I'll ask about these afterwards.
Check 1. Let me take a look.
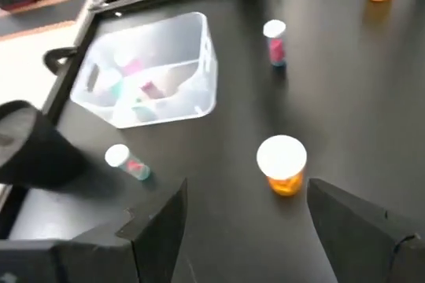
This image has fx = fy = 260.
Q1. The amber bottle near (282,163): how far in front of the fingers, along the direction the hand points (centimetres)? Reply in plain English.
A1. Something like 12.3 cm.

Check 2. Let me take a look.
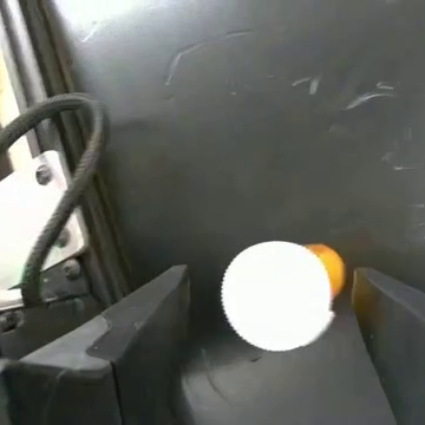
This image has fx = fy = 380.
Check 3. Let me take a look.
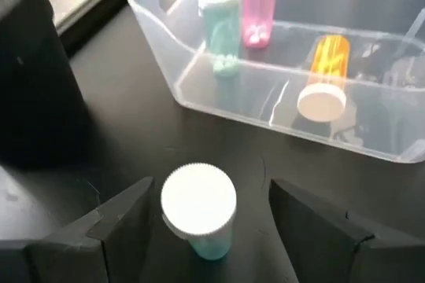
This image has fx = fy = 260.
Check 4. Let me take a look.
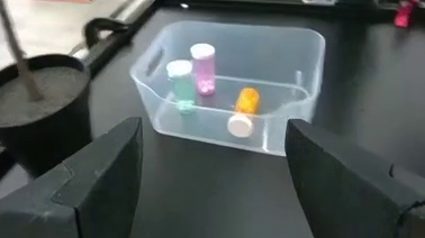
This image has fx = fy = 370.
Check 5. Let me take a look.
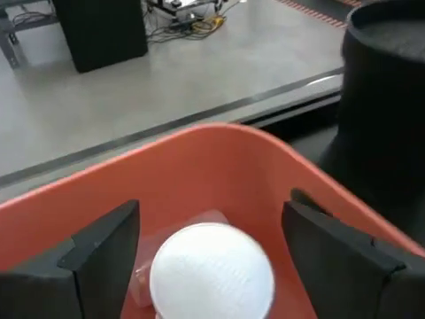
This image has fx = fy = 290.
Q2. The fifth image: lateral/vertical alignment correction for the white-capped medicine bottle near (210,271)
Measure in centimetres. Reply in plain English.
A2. Move 0.1 cm to the left and 1.8 cm down.

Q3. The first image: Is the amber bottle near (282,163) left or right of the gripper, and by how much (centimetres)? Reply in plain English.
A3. About 4.3 cm to the right, I think.

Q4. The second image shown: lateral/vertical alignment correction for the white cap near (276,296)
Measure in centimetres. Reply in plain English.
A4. 0.0 cm to the right and 0.1 cm down, roughly.

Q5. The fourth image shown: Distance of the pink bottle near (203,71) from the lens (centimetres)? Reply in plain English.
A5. Estimated at 45.4 cm.

